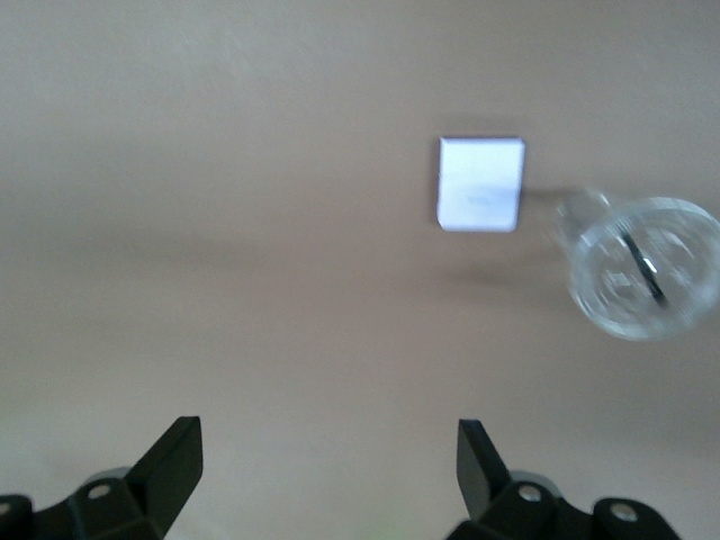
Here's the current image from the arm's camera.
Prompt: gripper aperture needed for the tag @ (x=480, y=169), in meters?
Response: 0.077 meters

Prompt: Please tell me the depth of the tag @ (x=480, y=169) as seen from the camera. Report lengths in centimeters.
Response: 41.4 centimeters

